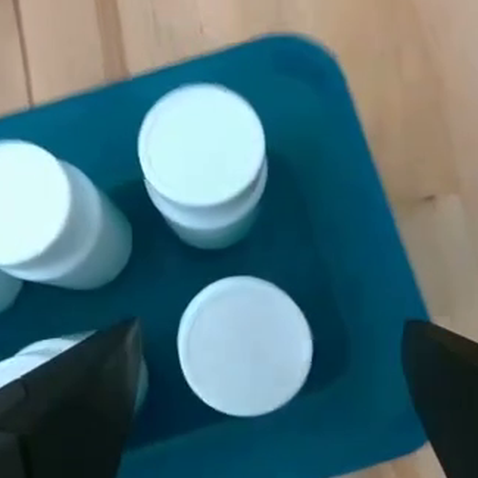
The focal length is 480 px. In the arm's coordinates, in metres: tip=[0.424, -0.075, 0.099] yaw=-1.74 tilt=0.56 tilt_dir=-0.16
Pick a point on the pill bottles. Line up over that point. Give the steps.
Pill bottles: pixel (202, 134)
Where the gripper would land: (267, 342)
Offset right in the image ≈ -0.019 m
Offset up in the image ≈ 0.058 m
Image right, in the arm's axes = (cos(yaw), sin(yaw)) = (cos(-1.74), sin(-1.74)) = (-0.168, -0.986)
Image up, in the arm's axes = (-sin(yaw), cos(yaw)) = (0.986, -0.168)
Move = offset right × image right + offset up × image up = -0.019 × (-0.168, -0.986) + 0.058 × (0.986, -0.168) = (0.060, 0.009) m
Goal = tip + move = (0.424, -0.075) + (0.060, 0.009) = (0.484, -0.066) m
Length of the move = √(0.060² + 0.009²) = 0.061 m
Lined up to begin with (within 0.02 m)? 0.061 ≥ 0.02, so no
